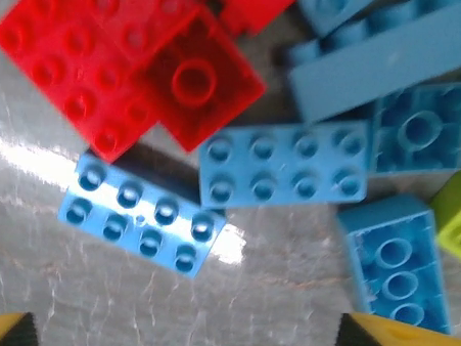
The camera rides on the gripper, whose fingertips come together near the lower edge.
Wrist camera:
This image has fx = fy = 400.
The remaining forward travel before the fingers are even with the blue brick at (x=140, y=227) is 71 mm.
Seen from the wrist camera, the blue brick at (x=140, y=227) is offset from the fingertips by 19 mm to the left.
